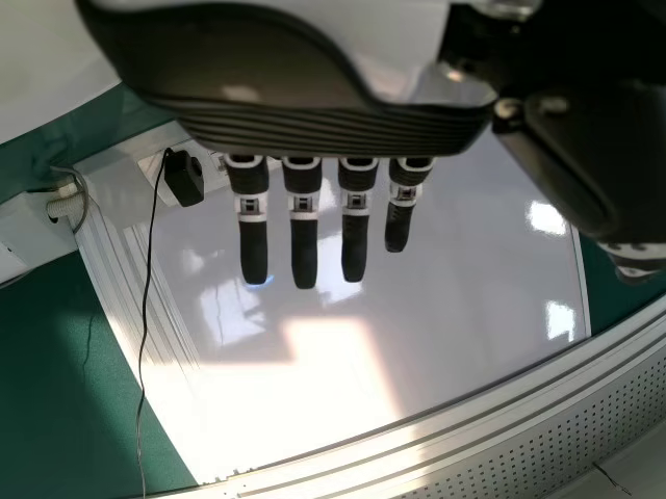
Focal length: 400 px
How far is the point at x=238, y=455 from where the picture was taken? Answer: 58.6 cm.
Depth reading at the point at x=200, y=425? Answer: 57.1 cm.
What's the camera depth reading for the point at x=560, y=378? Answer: 64.2 cm.
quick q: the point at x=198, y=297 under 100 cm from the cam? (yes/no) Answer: Yes.
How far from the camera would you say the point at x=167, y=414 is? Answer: 56.3 cm.
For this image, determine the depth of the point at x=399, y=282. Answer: 57.2 cm.
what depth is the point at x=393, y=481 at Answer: 61.4 cm.
